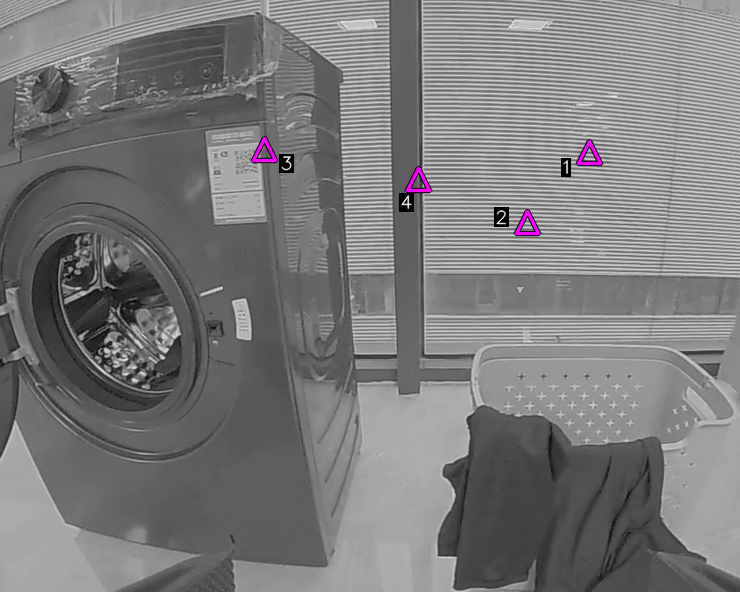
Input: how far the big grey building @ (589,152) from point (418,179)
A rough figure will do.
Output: about 489 millimetres
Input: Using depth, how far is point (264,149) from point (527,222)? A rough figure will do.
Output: about 919 millimetres
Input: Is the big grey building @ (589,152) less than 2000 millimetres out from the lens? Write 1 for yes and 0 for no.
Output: 1
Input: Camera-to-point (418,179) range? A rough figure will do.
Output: about 1124 millimetres
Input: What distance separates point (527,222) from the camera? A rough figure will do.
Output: about 1228 millimetres
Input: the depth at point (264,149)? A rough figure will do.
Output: about 504 millimetres
